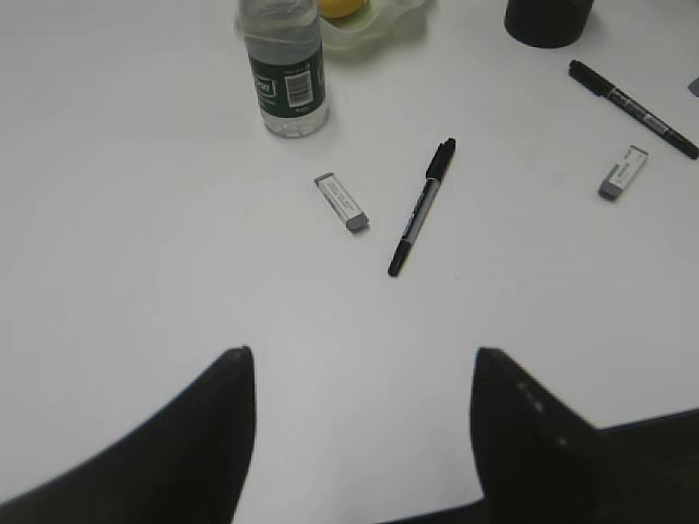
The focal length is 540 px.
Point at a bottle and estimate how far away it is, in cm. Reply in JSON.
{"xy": [280, 27], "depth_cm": 38.4}
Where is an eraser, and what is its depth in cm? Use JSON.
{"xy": [353, 217], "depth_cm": 40.4}
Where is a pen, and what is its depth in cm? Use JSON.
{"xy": [445, 152], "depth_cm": 44.1}
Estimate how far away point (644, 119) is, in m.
0.46
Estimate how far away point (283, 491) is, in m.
0.31
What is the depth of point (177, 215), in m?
0.42
